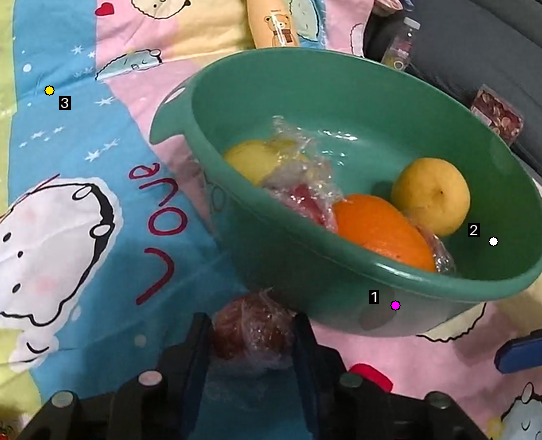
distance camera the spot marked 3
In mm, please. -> Its depth is about 288mm.
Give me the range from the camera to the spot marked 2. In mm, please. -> Looks like 147mm.
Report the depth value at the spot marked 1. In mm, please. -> I'd say 87mm.
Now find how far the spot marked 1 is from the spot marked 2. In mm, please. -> 116mm
